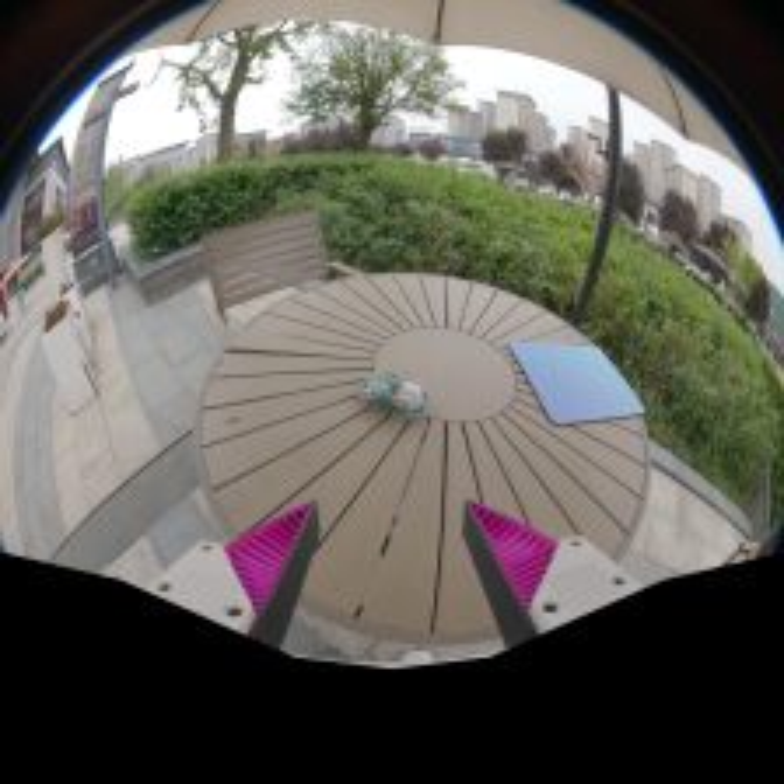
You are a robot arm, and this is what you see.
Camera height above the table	31.5 cm
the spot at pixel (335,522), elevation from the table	0.0 cm
